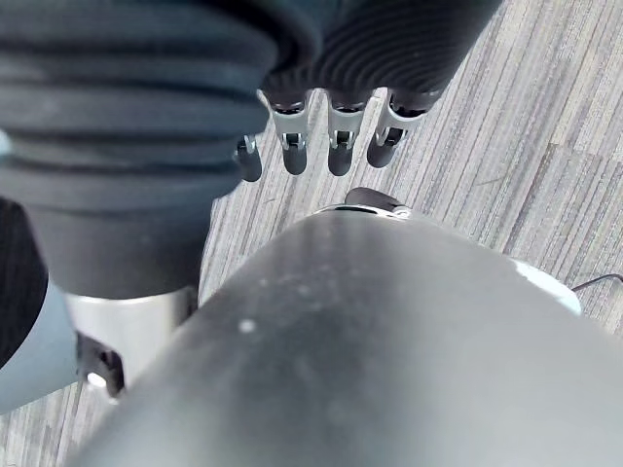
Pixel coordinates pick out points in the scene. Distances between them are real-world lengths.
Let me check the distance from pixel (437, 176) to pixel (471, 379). ~56.6 centimeters
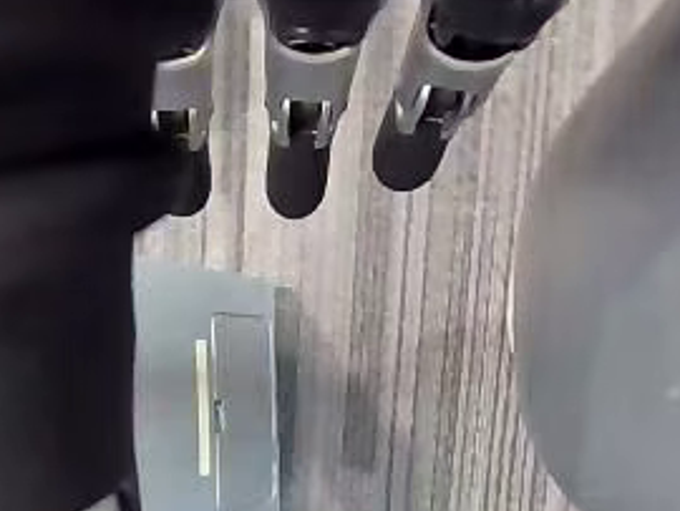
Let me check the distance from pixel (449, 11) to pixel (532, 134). ~46.9 centimeters
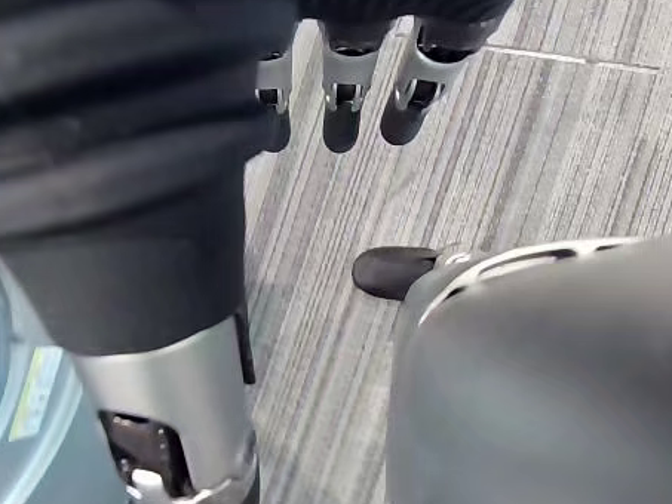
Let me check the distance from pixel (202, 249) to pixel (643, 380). ~7.6 centimeters
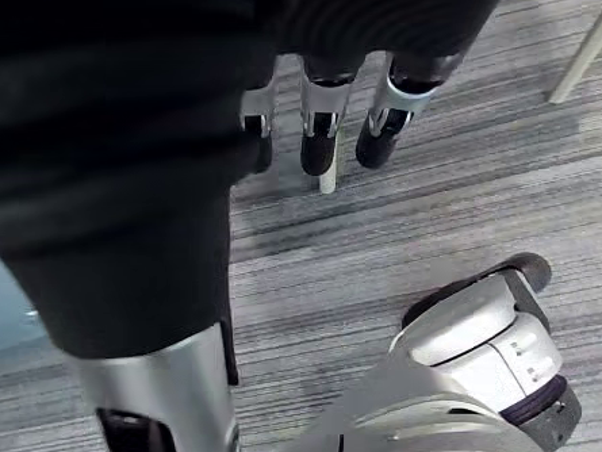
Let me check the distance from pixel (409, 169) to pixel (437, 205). ~6.4 centimeters
